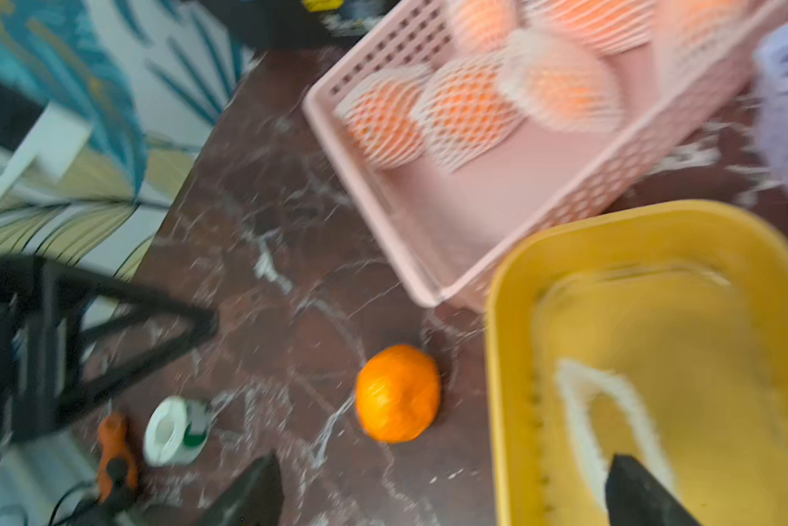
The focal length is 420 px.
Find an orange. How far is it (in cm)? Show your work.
Pixel: (398, 389)
Endpoints: (356, 394), (439, 394)
Size in the image = 439 - 356 = 83 px
Real size: about 6.0 cm
Distance from the camera = focal length * real size / size in the image = 420 * 6.0 / 83 = 30.4 cm
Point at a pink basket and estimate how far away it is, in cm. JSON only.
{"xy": [448, 222], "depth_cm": 38.2}
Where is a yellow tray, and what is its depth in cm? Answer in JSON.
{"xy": [670, 293], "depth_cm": 28.5}
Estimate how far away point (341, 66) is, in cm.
40.0
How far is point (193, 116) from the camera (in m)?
0.656
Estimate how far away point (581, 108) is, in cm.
32.3
